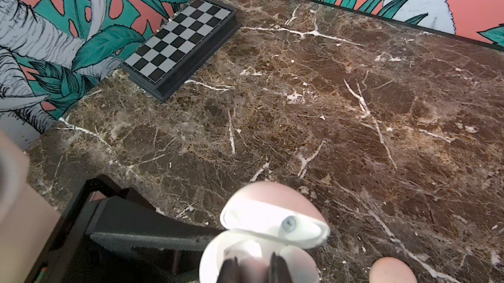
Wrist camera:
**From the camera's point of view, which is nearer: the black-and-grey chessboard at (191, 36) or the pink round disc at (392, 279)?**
the pink round disc

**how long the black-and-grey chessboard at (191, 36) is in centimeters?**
24.7 cm

